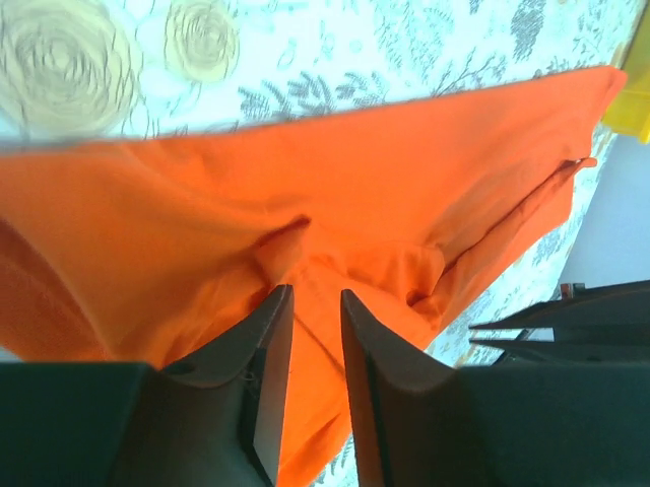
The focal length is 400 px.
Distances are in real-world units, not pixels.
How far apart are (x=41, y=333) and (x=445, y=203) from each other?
0.24m

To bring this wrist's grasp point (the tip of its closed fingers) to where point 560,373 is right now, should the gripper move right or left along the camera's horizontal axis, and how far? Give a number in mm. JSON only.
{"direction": "right", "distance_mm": 22}

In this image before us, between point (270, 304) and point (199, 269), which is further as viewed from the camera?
point (199, 269)

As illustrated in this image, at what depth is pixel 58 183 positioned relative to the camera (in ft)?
0.34

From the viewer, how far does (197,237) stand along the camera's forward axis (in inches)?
5.48

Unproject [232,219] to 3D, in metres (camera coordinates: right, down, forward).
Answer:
(-0.031, -0.010, 0.145)

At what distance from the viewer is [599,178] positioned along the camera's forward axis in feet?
2.41

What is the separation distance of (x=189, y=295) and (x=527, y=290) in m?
0.64

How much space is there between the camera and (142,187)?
11.7 cm

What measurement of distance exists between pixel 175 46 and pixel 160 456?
0.12m

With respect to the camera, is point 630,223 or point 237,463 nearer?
point 237,463

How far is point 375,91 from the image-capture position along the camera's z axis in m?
0.19

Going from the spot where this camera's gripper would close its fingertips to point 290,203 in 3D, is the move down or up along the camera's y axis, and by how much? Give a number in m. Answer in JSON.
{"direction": "up", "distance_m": 0.037}

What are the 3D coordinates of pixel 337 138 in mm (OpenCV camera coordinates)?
(9, -49, 180)

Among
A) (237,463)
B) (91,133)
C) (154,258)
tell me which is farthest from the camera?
(154,258)

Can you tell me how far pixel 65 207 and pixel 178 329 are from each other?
0.190 ft

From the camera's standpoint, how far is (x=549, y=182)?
43.2 centimetres

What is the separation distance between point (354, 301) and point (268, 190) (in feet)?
0.20

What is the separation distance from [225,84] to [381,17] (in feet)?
0.28

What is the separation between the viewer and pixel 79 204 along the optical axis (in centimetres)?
10.8

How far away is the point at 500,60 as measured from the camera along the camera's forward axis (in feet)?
0.88

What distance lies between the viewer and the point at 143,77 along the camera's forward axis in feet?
0.38

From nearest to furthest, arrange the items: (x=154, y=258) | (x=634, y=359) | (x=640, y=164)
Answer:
(x=154, y=258) → (x=634, y=359) → (x=640, y=164)

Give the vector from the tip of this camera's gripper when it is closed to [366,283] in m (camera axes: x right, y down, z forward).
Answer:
(0.030, 0.003, 0.080)

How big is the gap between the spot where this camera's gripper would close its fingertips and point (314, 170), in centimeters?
5.8

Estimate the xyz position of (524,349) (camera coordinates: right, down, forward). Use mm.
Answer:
(151, 75, 287)

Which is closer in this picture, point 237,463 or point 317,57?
point 237,463
